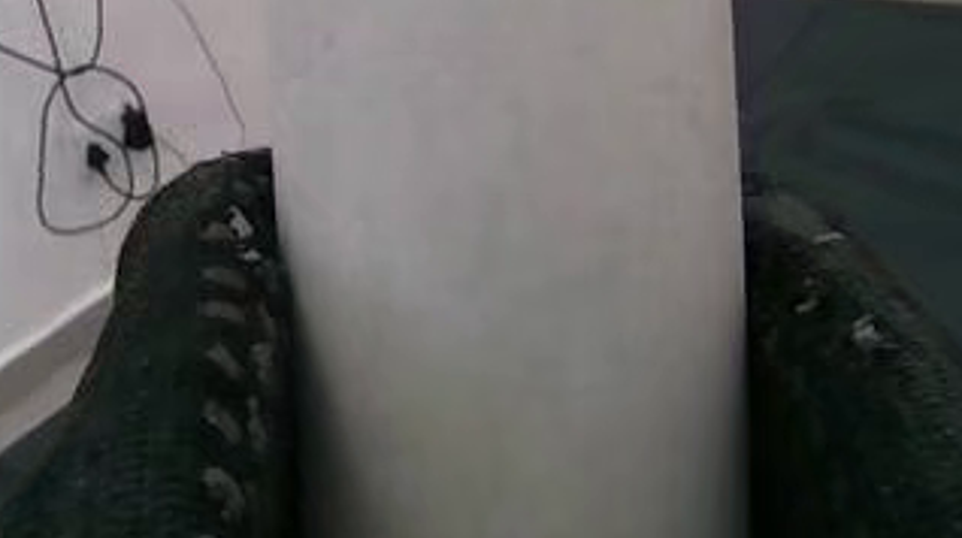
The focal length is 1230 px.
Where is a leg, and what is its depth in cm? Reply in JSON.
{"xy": [497, 207], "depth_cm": 7.3}
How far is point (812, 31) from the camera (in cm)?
68.4
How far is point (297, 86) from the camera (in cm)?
7.9
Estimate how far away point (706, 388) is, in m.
0.077
